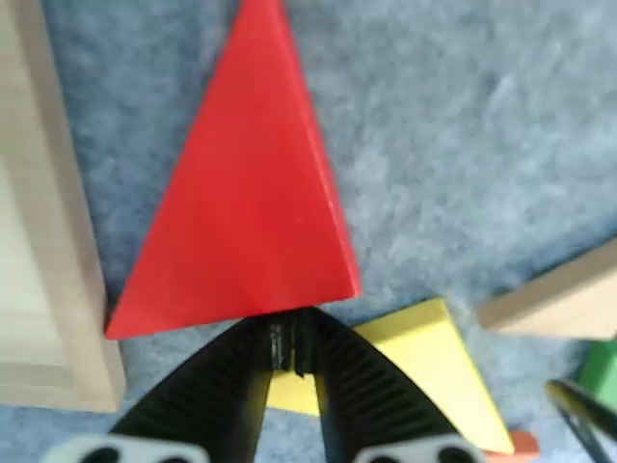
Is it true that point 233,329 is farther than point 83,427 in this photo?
No

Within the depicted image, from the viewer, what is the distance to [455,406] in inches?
5.07

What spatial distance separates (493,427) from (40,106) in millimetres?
145

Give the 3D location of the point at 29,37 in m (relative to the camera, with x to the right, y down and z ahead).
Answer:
(-0.049, -0.033, 0.073)

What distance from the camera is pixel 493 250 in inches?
4.14

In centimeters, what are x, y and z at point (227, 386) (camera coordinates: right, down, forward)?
(-1.9, 3.2, 9.0)

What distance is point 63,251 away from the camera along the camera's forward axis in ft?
0.316

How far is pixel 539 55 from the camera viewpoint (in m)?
0.080

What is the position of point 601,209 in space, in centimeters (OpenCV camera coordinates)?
(6.3, -0.5, 9.8)

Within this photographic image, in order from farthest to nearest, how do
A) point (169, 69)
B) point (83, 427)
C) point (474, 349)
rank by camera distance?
point (83, 427), point (474, 349), point (169, 69)

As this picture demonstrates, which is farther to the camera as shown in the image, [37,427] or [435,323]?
[37,427]

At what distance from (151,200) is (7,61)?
3.7cm

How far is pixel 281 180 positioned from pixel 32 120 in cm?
4.6

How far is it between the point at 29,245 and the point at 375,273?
84 mm

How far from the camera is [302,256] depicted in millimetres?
96

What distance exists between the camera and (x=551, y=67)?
0.081 metres

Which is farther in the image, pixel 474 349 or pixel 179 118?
pixel 474 349

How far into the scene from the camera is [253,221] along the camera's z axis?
93mm

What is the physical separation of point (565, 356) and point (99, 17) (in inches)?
5.64

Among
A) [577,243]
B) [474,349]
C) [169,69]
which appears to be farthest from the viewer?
[474,349]

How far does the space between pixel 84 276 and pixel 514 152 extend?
0.099 meters

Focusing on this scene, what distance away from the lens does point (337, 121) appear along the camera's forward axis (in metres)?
0.087

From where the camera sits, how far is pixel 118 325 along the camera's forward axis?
0.111m
